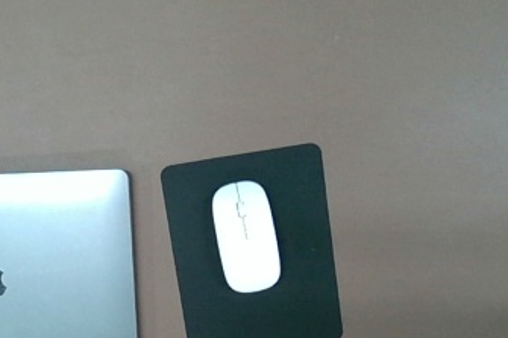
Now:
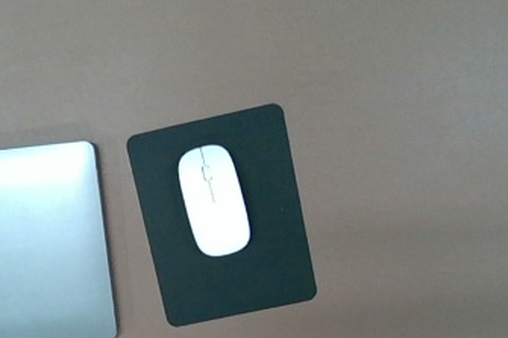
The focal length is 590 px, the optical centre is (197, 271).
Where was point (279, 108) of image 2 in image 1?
[317, 148]
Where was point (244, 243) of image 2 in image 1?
[274, 281]
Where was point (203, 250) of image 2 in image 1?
[232, 286]
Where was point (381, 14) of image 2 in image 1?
[426, 60]
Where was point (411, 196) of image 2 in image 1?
[444, 243]
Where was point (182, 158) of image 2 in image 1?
[217, 192]
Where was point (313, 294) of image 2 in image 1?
[338, 336]
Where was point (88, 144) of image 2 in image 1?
[122, 172]
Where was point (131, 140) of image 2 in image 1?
[165, 170]
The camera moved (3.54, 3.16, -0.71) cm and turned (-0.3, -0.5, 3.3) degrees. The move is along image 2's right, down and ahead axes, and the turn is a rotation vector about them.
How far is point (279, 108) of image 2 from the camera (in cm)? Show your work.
Same point in image 1: (317, 148)
Lens distortion: small
With the camera's turn undone = (317, 148) rotated by (0.3, 0.5, -3.3) degrees = (315, 138)
Parallax in x = 315 − 279 = 36 px
Pixels from centre = 315 − 197 = 118 px
Depth = (focal length × move right − pixels from centre × move ahead) / parallax = (590 × 3.54 − 118 × (-0.71)) / 36 = (2088.6 − (-83.78)) / 36 = 2172.38 / 36 = 60.3 cm
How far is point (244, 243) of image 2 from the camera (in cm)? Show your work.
Same point in image 1: (274, 281)
Lens distortion: small
With the camera's turn undone = (274, 281) rotated by (0.3, 0.5, -3.3) degrees = (280, 273)
Parallax in x = 280 − 244 = 36 px
Pixels from centre = 280 − 197 = 83 px
Depth = (focal length × move right − pixels from centre × move ahead) / parallax = (590 × 3.54 − 83 × (-0.71)) / 36 = (2088.6 − (-58.93)) / 36 = 2147.53 / 36 = 59.7 cm
